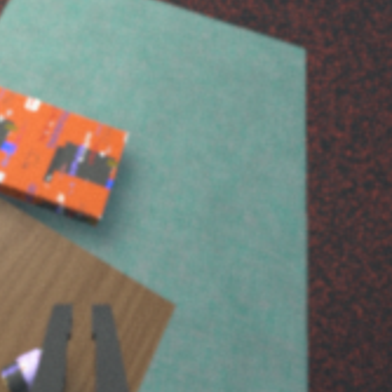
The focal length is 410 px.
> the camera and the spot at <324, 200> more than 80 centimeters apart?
Yes.
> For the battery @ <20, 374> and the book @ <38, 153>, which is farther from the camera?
The book.
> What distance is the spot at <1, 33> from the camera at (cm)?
60.8 centimeters.
